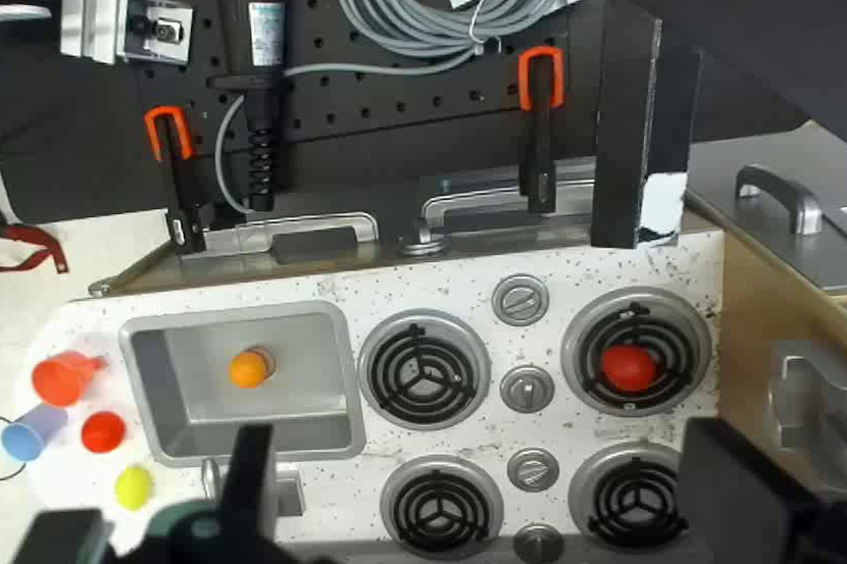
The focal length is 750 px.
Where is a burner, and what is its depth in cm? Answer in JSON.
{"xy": [637, 321], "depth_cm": 70.5}
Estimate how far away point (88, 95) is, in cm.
67.2
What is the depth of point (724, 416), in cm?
71.9
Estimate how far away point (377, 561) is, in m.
0.891
